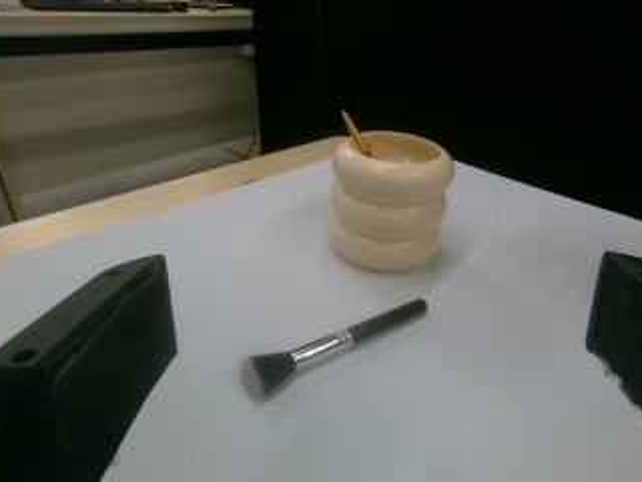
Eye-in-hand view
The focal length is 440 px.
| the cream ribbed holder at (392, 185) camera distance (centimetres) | 33.2 |
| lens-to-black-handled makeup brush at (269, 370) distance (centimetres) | 25.7 |
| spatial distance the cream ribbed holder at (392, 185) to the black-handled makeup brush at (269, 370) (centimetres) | 16.2 |
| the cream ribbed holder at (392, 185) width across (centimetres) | 9.4 |
